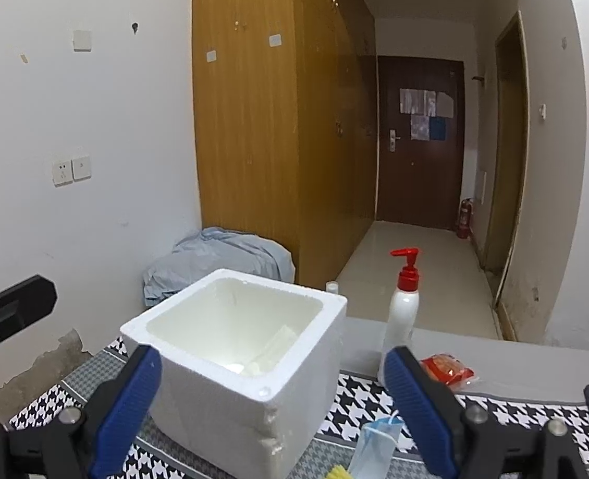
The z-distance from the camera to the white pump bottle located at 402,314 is 0.4m.
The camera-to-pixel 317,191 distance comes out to 1.8m.
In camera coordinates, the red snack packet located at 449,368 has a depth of 0.4m.
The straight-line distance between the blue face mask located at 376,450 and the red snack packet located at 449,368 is 0.2m.
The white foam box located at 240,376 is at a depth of 0.2m.
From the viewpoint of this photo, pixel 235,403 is 0.2m away.
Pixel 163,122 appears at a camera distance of 1.4m.
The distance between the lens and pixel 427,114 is 3.3m.
